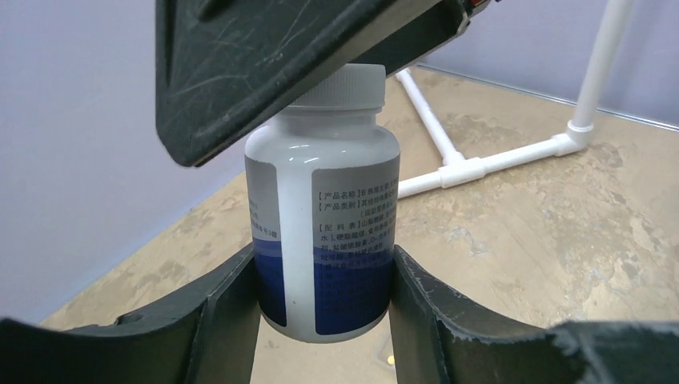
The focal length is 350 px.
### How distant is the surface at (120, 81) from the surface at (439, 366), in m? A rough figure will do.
About 0.60m

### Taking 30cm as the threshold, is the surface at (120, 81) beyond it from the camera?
Yep

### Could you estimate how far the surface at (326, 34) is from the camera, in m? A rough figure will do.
About 0.06m

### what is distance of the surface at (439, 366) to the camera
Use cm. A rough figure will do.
About 7cm

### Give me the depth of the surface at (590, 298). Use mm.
About 394mm

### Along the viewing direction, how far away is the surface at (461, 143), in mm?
About 613mm

